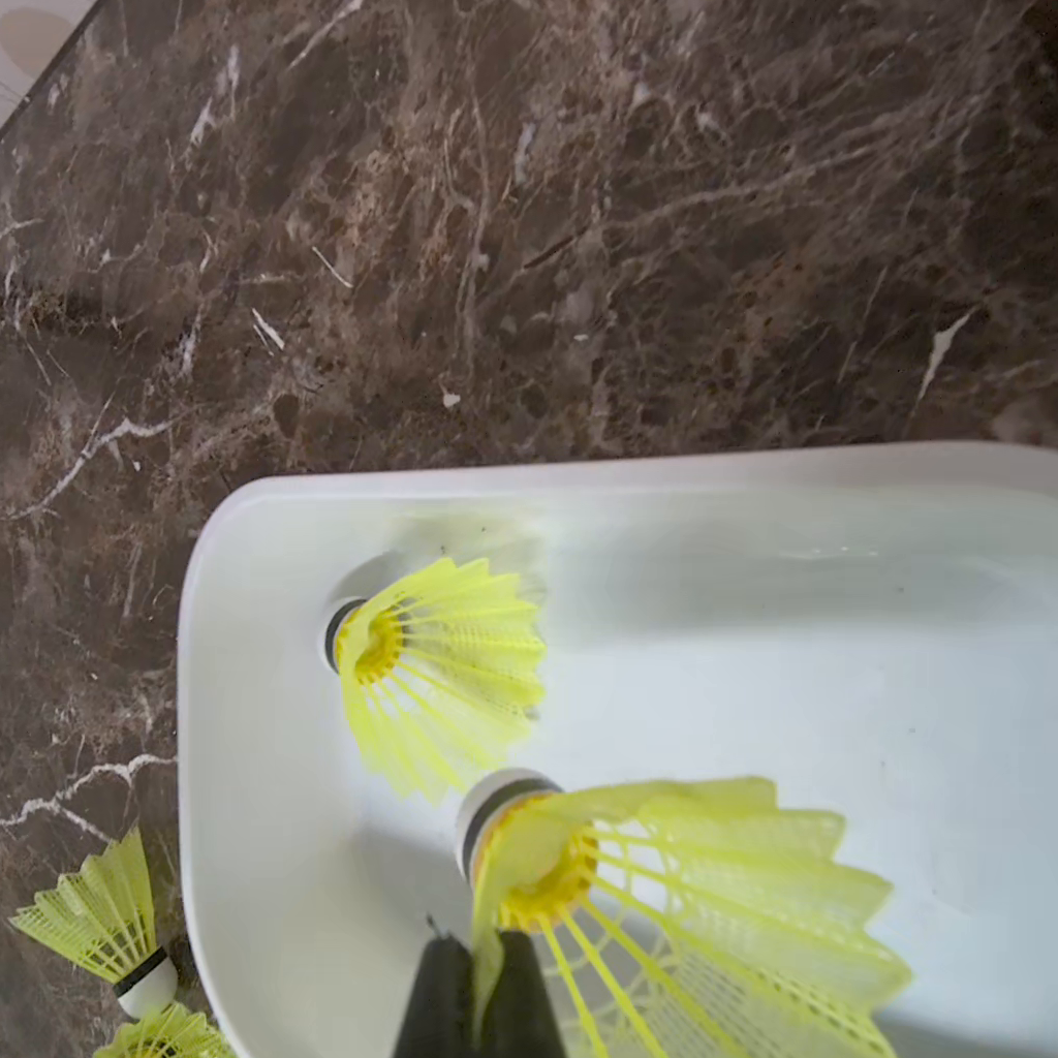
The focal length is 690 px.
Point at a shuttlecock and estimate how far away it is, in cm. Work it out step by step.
Position in the image: (92, 922)
Edges: (71, 873), (163, 1005)
Apparent span = sqrt((163 - 71)^2 + (1005 - 873)^2) = 161 px
Physical span: about 7.7 cm
Distance from the camera = focal length * physical span / apparent span = 690 * 7.7 / 161 = 33.0 cm
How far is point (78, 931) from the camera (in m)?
0.328
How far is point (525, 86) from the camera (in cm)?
20.9
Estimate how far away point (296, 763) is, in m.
0.248
